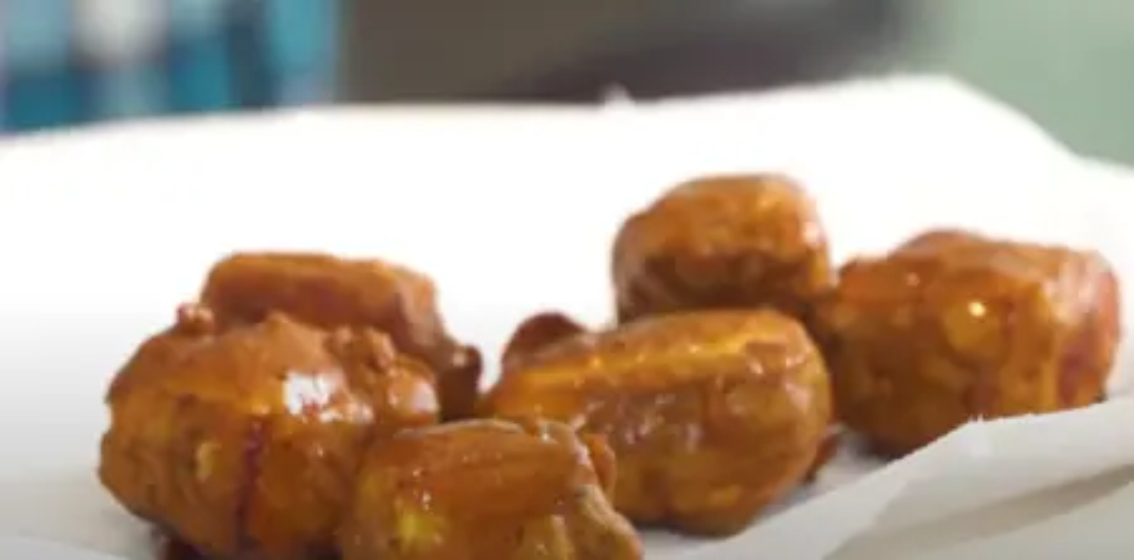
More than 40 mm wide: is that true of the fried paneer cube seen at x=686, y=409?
Nope.

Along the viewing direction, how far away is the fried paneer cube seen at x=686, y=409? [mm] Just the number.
387

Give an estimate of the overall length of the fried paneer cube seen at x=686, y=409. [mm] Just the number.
39

